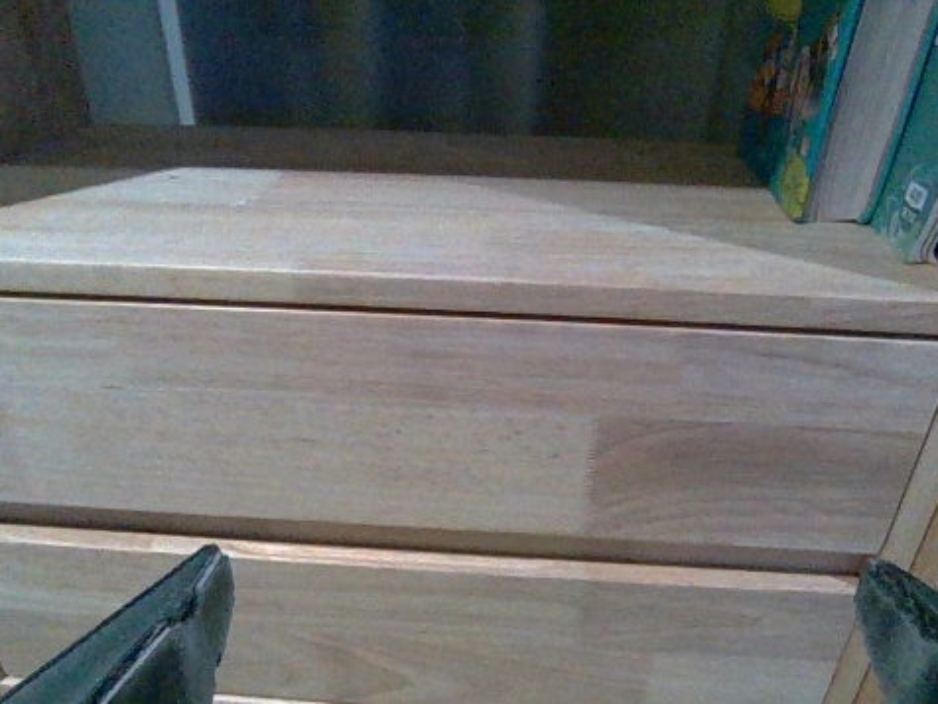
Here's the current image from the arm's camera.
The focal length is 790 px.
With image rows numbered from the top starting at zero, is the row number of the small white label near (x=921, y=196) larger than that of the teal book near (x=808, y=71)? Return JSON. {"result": "yes"}
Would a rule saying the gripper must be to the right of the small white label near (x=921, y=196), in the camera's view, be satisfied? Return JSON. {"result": "no"}
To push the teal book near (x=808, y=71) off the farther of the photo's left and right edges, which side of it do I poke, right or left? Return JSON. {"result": "right"}
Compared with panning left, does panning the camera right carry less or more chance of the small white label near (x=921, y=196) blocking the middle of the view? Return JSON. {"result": "more"}
